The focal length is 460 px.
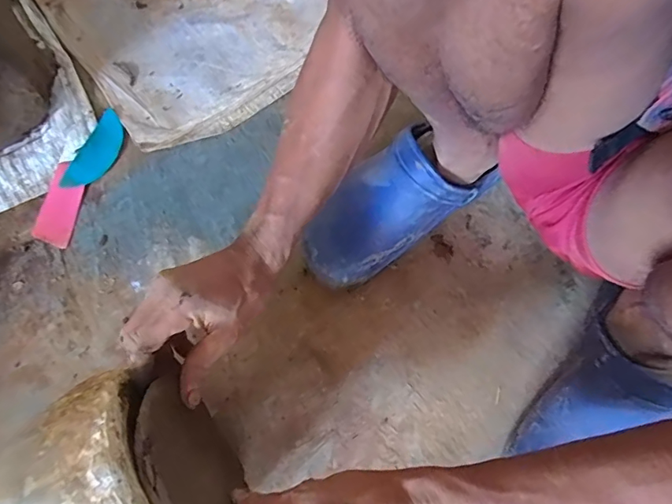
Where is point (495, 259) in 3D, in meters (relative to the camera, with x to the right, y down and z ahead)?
(0.174, 0.008, 0.525)

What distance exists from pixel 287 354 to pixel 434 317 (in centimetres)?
15.9

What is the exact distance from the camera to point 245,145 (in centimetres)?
56.9

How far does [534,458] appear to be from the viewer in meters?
0.31

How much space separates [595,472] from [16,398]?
1.651 ft

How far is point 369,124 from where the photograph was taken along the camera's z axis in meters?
0.39

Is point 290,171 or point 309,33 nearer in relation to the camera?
point 290,171

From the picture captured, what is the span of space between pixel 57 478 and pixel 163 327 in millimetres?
109

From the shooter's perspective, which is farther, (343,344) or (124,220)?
(124,220)

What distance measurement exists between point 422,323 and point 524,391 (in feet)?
0.38

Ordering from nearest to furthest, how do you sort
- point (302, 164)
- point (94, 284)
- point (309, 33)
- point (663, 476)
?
point (663, 476), point (302, 164), point (94, 284), point (309, 33)

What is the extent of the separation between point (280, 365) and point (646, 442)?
0.992 feet

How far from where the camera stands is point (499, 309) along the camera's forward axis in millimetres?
506

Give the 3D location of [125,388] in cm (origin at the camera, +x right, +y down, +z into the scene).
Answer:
(-15.2, 9.8, 32.4)

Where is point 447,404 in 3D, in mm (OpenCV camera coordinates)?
(107, 149, 463)

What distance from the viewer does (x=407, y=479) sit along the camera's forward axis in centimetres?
30.8

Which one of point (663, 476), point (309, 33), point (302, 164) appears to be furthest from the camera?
point (309, 33)

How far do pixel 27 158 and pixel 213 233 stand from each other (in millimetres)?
259

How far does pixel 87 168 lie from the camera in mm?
543

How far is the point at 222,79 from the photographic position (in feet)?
1.97

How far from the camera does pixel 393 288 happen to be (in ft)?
1.67

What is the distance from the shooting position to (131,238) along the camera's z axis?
1.714ft

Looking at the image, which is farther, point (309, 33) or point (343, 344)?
point (309, 33)
